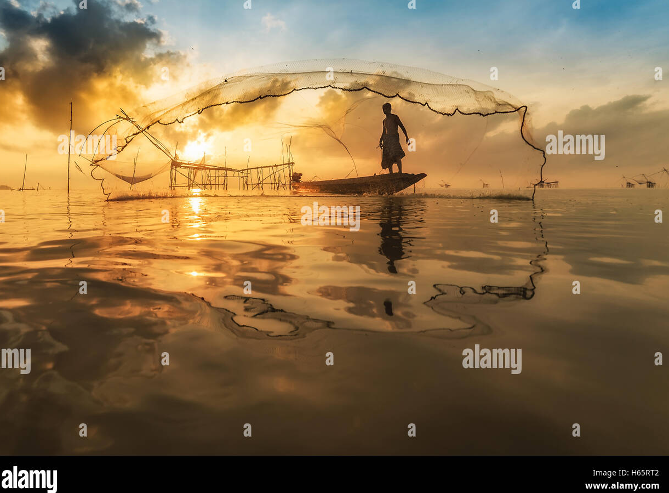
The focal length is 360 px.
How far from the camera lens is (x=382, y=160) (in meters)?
24.5

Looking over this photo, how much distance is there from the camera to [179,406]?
7.41 feet

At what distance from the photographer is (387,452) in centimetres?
191

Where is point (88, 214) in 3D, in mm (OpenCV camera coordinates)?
(-10390, -1369, 14965)

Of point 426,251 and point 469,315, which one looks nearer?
point 469,315

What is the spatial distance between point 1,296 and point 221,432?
3.98m

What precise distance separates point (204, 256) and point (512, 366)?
5.32 metres

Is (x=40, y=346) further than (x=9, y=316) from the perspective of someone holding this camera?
No

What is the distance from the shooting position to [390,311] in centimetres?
384

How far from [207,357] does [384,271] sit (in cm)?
318

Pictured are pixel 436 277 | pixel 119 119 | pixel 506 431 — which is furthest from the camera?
pixel 119 119

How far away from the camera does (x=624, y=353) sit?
116 inches

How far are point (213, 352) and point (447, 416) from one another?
1.82m

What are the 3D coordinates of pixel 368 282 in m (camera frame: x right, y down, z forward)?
(0.46, 0.49, 4.91)

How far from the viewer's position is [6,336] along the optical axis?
313 centimetres

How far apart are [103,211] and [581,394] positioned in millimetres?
19099

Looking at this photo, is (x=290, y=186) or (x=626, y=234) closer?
(x=626, y=234)

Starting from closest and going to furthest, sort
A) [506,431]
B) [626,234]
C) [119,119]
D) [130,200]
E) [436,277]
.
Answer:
[506,431] < [436,277] < [626,234] < [119,119] < [130,200]

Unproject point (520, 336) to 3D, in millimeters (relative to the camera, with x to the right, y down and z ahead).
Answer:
(1682, 813, 3271)

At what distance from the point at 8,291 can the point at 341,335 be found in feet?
14.0

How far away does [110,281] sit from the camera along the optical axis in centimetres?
480

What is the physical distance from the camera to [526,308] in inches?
156

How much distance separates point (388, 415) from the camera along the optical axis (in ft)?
7.09
